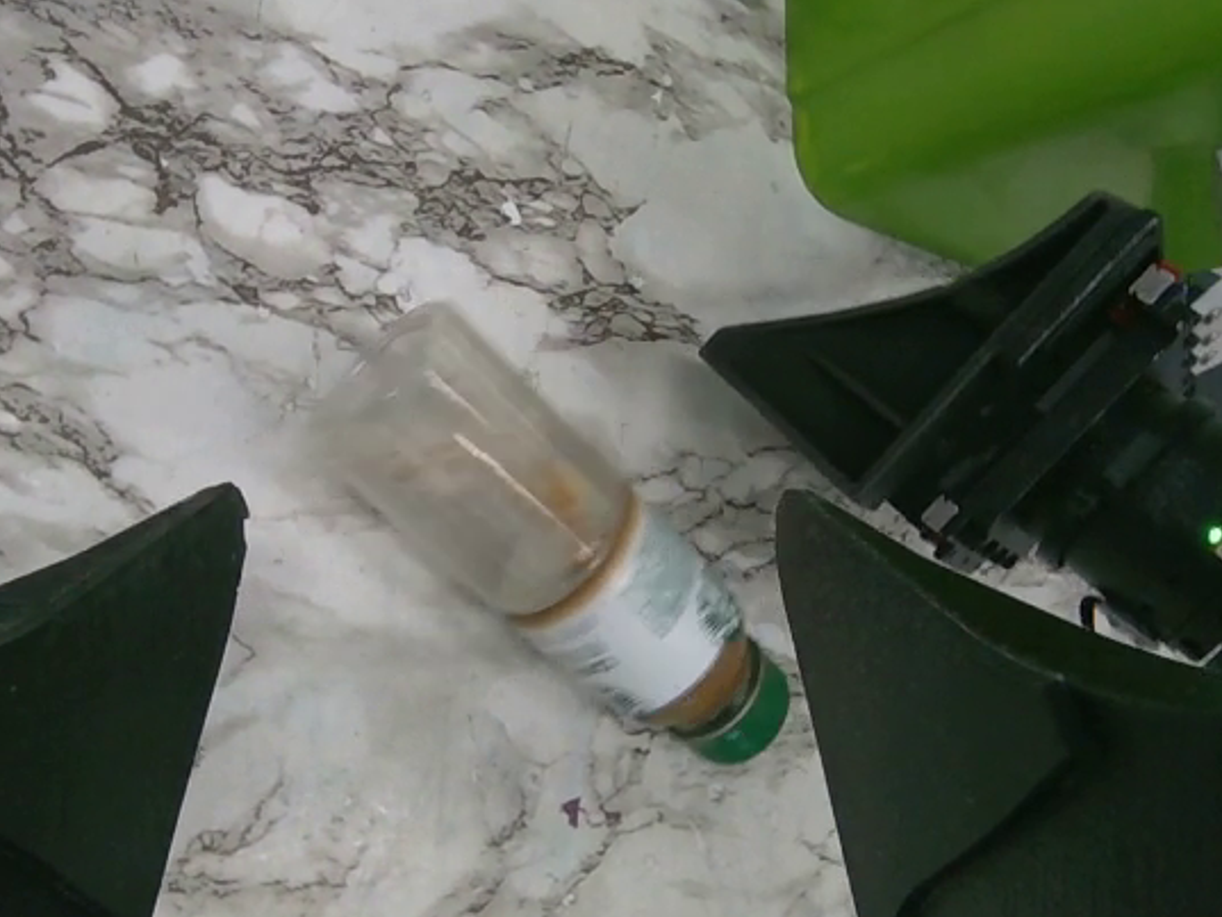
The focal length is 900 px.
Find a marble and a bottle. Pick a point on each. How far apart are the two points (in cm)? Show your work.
Marble: at (174, 112), depth ≈ 24.3 cm
Bottle: at (433, 431), depth ≈ 24.4 cm
Offset in the image plane ≈ 11.3 cm
Depth offset = 24.4 - 24.3 = 0.1 cm
Straight-line distance = √(offset in the image plane² + depth offset²) = √(11.3² + 0.1²) = 11.3 cm
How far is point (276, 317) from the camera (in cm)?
25.2
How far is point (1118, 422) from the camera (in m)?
0.231
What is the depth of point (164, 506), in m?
0.231
